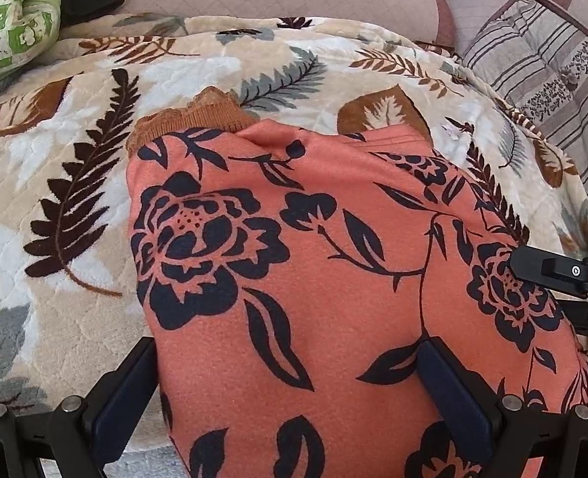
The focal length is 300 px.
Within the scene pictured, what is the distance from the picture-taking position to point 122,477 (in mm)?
83

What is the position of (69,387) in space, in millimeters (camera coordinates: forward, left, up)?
(101, 109, -70)

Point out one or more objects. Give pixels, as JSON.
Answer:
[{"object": "striped cushion", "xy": [573, 79]}, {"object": "leaf-patterned blanket", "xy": [22, 211]}]

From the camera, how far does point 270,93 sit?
26.9cm

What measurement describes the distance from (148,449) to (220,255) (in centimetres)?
9.2

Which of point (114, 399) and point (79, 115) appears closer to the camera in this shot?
point (114, 399)

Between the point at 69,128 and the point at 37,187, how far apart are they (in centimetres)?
6.7

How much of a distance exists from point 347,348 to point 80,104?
0.964 feet

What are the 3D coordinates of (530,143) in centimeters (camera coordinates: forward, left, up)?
(42.1, -45.4, 19.0)

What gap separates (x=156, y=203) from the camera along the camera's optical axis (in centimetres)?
11.6

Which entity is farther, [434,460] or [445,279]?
[445,279]

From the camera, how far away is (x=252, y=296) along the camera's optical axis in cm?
9.6

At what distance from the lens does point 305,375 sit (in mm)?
86

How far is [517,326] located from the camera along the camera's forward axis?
0.376 feet

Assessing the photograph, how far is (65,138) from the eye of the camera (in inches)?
7.21

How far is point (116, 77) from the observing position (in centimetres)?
22.4

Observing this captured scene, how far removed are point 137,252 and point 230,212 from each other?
44mm

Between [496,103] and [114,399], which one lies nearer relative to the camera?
[114,399]
